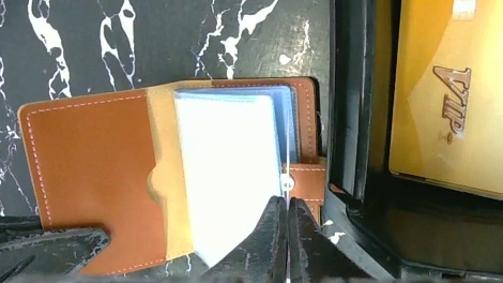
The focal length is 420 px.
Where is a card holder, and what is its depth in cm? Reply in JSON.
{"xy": [103, 152], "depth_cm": 20.7}
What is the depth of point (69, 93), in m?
0.267
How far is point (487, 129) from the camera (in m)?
0.174
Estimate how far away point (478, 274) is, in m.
0.137
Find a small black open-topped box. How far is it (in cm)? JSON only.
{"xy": [420, 227], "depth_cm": 16.8}
